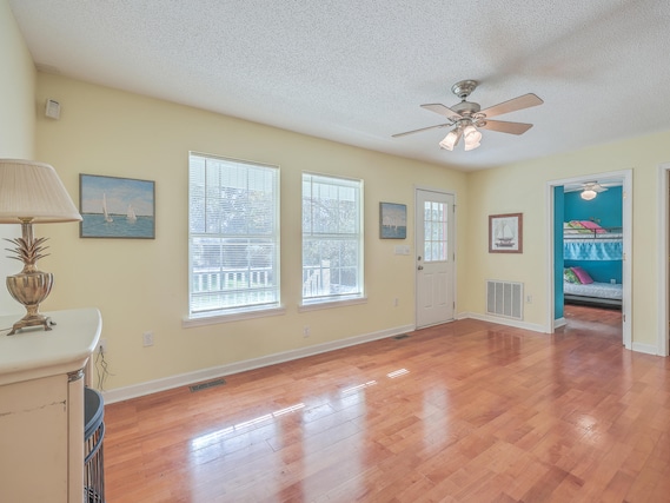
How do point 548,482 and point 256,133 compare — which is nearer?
point 548,482

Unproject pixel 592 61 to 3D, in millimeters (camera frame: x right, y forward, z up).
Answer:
(1715, 2165, 1262)

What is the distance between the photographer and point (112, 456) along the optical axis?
72.9 inches

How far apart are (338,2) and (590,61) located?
176cm

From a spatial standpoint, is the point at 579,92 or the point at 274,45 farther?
the point at 579,92

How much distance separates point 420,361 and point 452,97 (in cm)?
255

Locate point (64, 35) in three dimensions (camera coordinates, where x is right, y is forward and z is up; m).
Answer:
(-1.63, 1.90, 1.30)

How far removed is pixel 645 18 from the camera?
1753 millimetres

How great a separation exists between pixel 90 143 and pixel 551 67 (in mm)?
3381

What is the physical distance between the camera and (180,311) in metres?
2.79

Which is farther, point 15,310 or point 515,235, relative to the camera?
point 515,235

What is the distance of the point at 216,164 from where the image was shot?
2.99m

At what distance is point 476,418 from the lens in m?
2.29

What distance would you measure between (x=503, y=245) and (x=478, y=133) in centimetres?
307

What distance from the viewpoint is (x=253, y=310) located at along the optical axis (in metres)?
3.16

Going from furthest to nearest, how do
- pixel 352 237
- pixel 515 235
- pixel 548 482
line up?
pixel 515 235, pixel 352 237, pixel 548 482

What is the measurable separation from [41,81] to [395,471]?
346cm

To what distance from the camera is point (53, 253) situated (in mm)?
2291

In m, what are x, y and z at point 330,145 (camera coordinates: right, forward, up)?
(-0.06, 3.76, 1.24)

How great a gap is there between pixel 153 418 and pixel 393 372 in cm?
203

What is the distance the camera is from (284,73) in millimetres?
2307

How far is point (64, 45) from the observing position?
1.99 m

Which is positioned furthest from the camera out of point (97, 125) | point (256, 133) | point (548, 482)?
point (256, 133)
